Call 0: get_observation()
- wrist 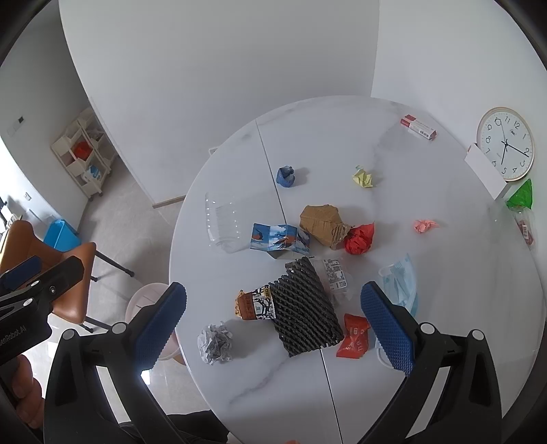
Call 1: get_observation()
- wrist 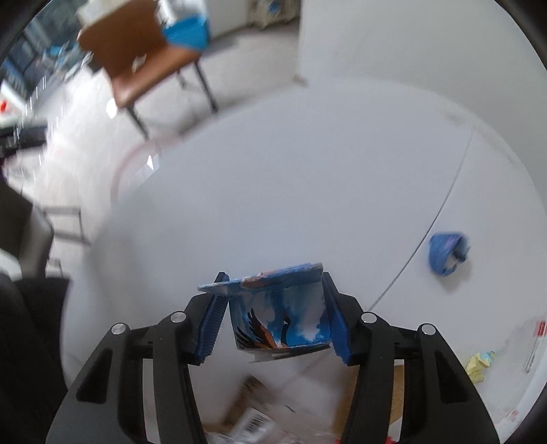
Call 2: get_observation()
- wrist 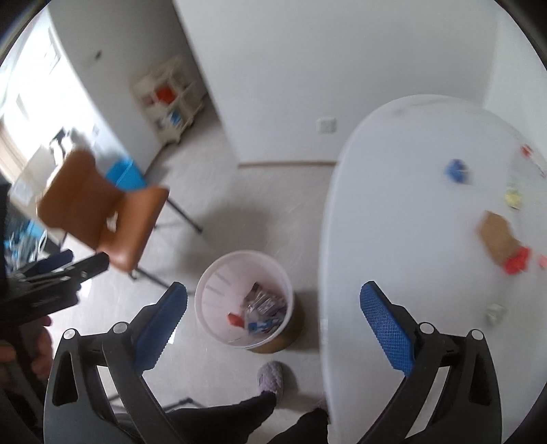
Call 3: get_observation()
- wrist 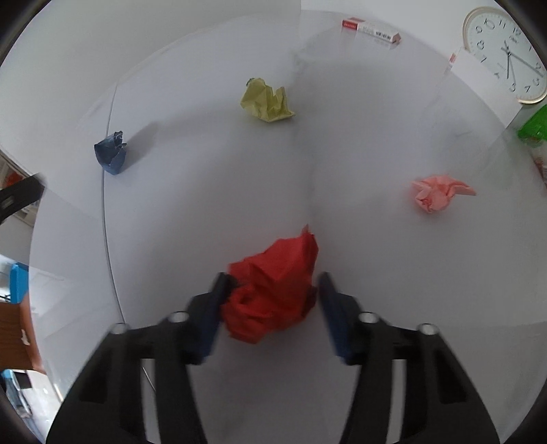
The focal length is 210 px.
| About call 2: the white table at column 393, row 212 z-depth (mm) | 290 |
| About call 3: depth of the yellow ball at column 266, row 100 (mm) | 170 |
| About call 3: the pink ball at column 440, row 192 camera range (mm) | 128 |
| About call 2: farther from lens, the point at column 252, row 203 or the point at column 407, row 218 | point at column 252, row 203 |
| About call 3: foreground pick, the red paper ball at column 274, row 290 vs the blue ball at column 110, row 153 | red paper ball |
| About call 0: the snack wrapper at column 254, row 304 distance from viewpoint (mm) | 304 |
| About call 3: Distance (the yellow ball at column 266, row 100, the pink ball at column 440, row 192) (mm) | 171 |
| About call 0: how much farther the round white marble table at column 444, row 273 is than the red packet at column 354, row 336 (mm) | 49 |
